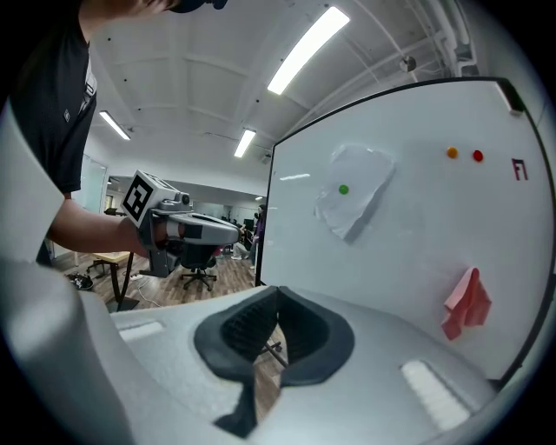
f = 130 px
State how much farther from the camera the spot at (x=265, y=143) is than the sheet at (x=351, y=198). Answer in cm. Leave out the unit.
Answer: 339.3
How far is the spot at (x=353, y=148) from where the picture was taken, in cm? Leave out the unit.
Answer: 40.5
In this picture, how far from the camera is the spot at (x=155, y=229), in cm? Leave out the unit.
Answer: 14.5
